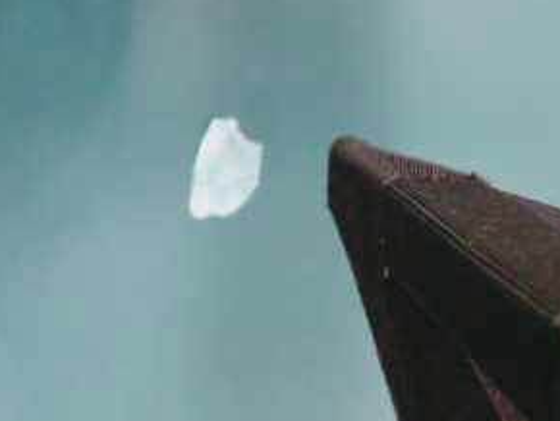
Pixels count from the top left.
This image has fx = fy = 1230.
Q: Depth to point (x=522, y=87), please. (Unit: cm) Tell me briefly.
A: Measured from the camera, point (x=522, y=87) is 23.5 cm away.
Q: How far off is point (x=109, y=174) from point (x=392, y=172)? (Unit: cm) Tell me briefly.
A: distance from point (x=392, y=172) to point (x=109, y=174) is roughly 9.0 cm
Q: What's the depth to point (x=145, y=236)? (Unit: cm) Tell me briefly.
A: Seen from the camera, point (x=145, y=236) lies at a depth of 22.4 cm.
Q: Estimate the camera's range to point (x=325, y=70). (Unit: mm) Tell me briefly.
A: The z-distance from the camera to point (x=325, y=70) is 230 mm.
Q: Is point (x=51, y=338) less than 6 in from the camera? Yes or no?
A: No.
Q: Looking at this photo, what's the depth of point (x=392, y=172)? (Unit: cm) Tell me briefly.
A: Measured from the camera, point (x=392, y=172) is 14.5 cm away.
